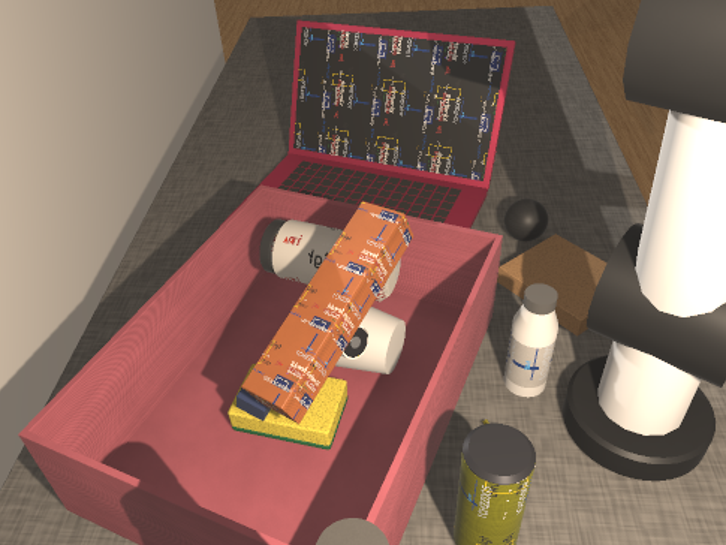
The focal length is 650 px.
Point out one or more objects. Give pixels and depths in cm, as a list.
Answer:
- laptop (395, 119): 98.5 cm
- ball (526, 219): 84.5 cm
- box (559, 273): 79.2 cm

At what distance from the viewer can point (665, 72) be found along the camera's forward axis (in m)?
0.354

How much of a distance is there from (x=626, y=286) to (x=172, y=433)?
45.4 centimetres

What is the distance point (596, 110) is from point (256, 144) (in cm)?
59.7

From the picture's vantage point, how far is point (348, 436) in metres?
0.649

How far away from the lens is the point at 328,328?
559 mm

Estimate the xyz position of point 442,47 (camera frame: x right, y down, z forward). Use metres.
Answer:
(0.112, -0.319, 0.930)

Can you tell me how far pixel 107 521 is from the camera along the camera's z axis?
567 millimetres

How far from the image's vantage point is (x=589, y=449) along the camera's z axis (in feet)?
2.023

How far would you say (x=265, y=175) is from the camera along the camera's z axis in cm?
104.1

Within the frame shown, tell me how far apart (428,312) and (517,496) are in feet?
1.076

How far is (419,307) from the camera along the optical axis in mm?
788

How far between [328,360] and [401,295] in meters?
0.253

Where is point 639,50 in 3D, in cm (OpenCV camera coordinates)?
(14.7, -11.8, 35.4)

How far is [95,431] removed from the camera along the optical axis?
601mm
